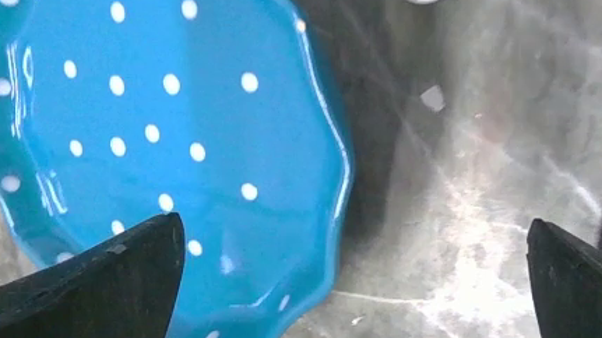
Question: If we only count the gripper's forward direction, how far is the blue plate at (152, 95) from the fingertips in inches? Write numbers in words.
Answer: four inches

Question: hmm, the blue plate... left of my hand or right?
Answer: left

